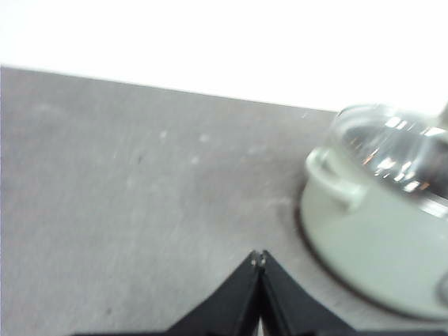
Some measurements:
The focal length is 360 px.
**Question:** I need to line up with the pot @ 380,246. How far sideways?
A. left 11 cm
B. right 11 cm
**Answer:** B.

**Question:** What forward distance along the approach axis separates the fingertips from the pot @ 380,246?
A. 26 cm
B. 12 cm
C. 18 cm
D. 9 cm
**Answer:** C.

